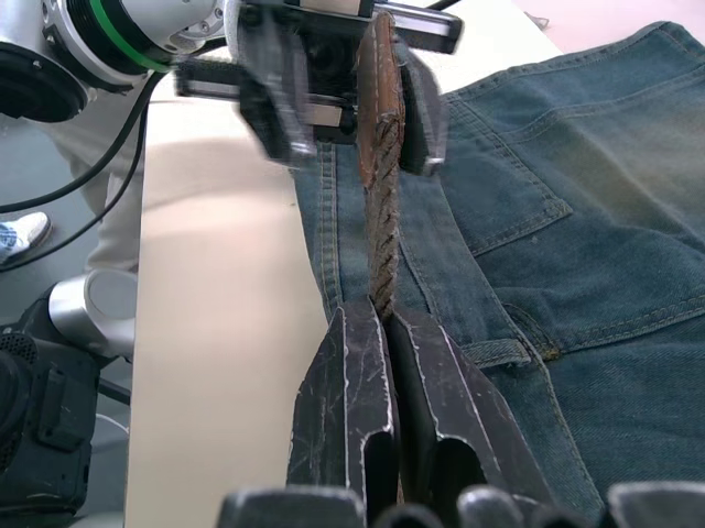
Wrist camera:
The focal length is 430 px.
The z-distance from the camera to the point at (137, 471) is twenty-two centimetres.
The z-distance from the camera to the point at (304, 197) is twenty-eight centimetres.
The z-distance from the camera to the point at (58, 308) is thirty-four centimetres.
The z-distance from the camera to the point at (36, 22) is twenty-four centimetres.
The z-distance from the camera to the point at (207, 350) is twenty-five centimetres.
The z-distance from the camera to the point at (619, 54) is thirty-seven centimetres.
